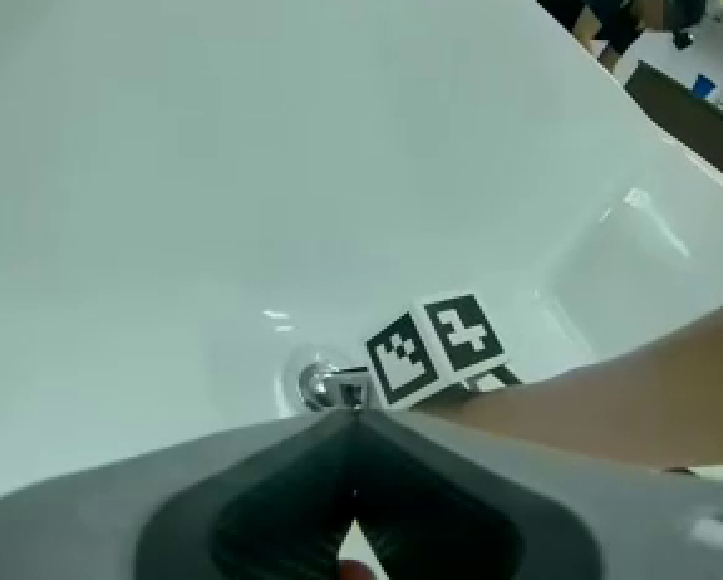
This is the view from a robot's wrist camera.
Operator: Please report the distance between the lens and the surface at (302,91). [cm] Answer in JSON.
Robot: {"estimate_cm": 31.8}
Operator: Let me check the distance from the surface at (638,161) to the surface at (232,3). [cm] Answer in JSON.
Robot: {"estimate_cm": 82.1}
Operator: How far is the surface at (232,3) from where the picture was taken, in cm? Answer in JSON.
Robot: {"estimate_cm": 24.0}
Operator: Is the surface at (470,33) or the surface at (638,161) the nearer one? Answer in JSON.
Robot: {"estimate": "surface at (470,33)"}
Operator: How far from the surface at (355,79) is the surface at (257,232), in cm? Answer in JSON.
Robot: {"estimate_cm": 19.3}
Operator: Say how far the surface at (443,380) is from the surface at (302,91). [cm] Answer in JSON.
Robot: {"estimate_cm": 27.6}
Operator: Depth comparison between the surface at (355,79) and the surface at (443,380): which is farther? Answer in JSON.
Robot: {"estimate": "surface at (355,79)"}
Operator: In this photo, does the surface at (257,232) lie less than 20 cm from the point the shot was taken from? Answer in JSON.
Robot: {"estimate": false}
